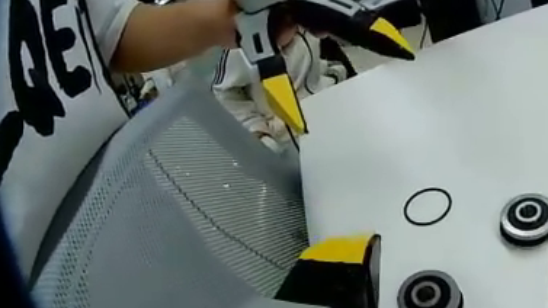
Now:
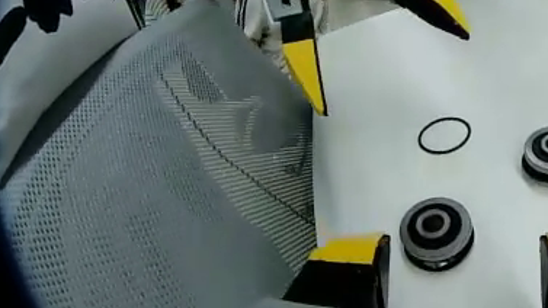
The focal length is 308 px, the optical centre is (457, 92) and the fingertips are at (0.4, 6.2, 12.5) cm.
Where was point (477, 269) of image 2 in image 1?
out of view
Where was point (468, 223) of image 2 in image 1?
[457, 290]
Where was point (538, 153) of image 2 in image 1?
[513, 221]
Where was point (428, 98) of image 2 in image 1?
[408, 166]
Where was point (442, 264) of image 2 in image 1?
out of view
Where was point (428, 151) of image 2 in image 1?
[413, 223]
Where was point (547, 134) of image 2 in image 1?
[520, 202]
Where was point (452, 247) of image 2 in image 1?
out of view
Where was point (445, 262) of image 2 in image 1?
out of view
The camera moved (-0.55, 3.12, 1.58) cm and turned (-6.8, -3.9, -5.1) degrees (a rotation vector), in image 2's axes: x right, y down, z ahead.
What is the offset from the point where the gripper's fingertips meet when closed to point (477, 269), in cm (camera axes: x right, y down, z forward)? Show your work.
In image 1: out of view, so can't triangulate
Depth ≈ 14.9 cm
Right of the camera ≈ 1.1 cm
Down from the camera ≈ 9.7 cm
From the fingertips = (right, down, depth) - fingertips = (1.1, 9.7, 14.9) - (0.4, 6.2, 12.5) = (0.7, 3.5, 2.4) cm
Between the fingers? no
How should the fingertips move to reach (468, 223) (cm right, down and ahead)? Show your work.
In image 1: (457, 290)
Lens distortion: too large to triangulate
Depth ≈ 16.0 cm
Right of the camera ≈ 0.6 cm
Down from the camera ≈ 7.2 cm
From the fingertips = (right, down, depth) - fingertips = (0.6, 7.2, 16.0) - (0.4, 6.2, 12.5) = (0.2, 1.0, 3.5) cm
Between the fingers? no
